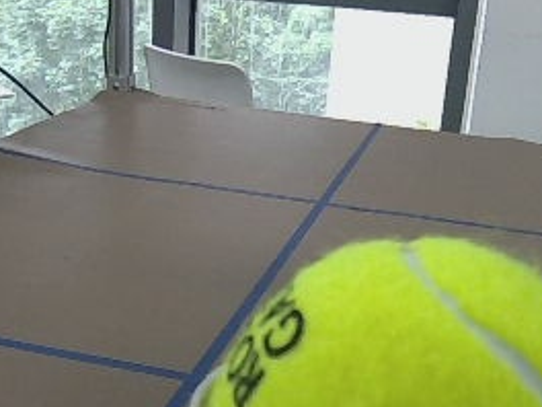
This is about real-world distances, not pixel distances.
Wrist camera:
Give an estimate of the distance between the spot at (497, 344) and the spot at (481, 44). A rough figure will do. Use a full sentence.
The spot at (497, 344) and the spot at (481, 44) are 233 cm apart.
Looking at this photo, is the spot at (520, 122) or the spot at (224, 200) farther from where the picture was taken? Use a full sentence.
Between the spot at (520, 122) and the spot at (224, 200), the more distant from the lens is the spot at (520, 122).
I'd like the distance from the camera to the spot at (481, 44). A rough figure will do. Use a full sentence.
Measured from the camera, the spot at (481, 44) is 238 cm away.
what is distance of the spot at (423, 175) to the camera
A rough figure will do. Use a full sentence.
Measured from the camera, the spot at (423, 175) is 110 cm away.
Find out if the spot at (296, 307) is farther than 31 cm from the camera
No
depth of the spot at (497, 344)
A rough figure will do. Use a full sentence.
The camera sees the spot at (497, 344) at a depth of 13 cm.
